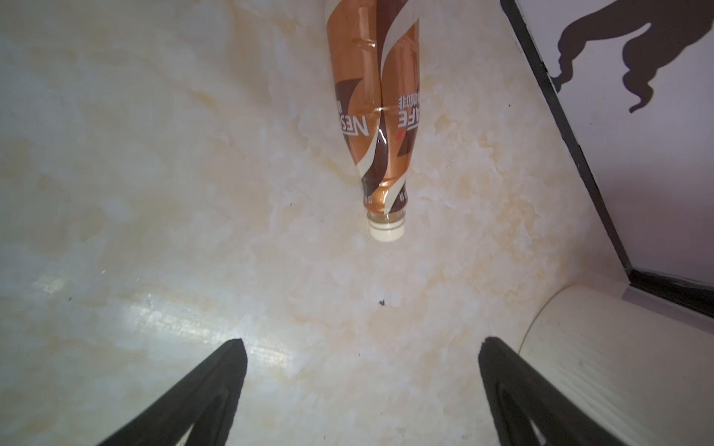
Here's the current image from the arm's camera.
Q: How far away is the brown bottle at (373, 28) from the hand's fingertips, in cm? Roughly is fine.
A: About 15 cm.
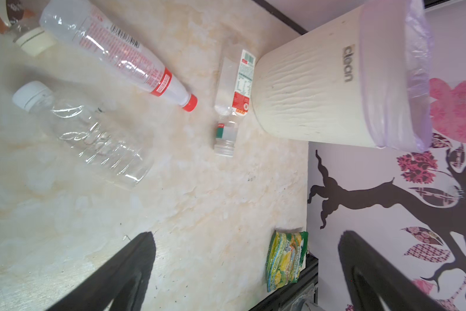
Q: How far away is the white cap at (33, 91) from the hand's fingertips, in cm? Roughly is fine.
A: About 28 cm.
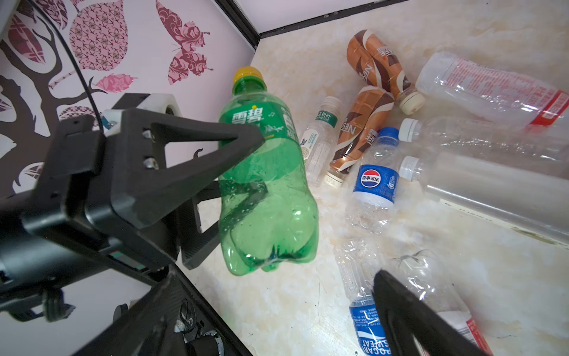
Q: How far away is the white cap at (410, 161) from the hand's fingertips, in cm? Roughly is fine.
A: About 27 cm.
